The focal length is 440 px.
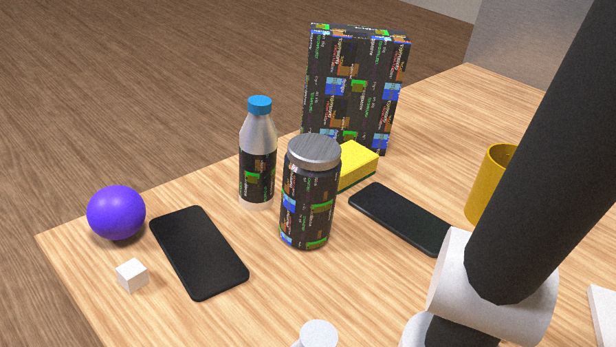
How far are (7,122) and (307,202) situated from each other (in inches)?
97.57

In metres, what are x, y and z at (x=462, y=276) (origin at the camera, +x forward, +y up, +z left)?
(0.345, -0.081, -0.122)

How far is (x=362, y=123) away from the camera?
2.397 feet

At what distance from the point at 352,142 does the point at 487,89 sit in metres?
0.512

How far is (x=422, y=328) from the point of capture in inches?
17.60

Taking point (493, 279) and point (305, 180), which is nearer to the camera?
point (493, 279)

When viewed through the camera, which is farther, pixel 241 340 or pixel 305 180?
pixel 305 180

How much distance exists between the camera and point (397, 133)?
84.2 centimetres

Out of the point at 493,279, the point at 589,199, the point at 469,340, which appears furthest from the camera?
the point at 469,340

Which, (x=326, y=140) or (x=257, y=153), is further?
(x=257, y=153)

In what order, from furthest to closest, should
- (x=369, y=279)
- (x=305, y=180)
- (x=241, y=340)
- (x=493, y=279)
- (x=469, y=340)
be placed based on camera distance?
(x=369, y=279) > (x=305, y=180) > (x=241, y=340) > (x=469, y=340) > (x=493, y=279)

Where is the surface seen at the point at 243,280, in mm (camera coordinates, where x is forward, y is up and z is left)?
(512, -125, 75)

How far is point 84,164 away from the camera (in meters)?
2.132

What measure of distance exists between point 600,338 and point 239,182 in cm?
47.0

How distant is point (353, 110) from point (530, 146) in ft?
1.590

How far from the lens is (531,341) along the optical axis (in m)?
0.341

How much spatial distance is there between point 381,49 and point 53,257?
20.44 inches

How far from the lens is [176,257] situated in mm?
526

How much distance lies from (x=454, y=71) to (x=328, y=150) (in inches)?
30.00

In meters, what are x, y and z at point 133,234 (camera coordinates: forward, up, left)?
(0.562, -0.078, 0.223)

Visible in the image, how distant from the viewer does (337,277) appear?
536 mm

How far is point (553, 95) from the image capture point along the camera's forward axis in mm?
221

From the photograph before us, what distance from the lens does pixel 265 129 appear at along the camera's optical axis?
553 mm
